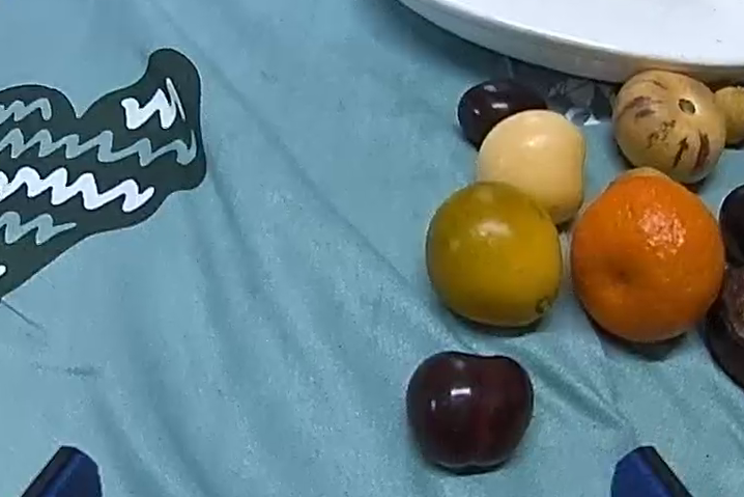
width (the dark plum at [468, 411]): 1.2in
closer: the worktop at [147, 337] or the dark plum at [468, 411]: The dark plum
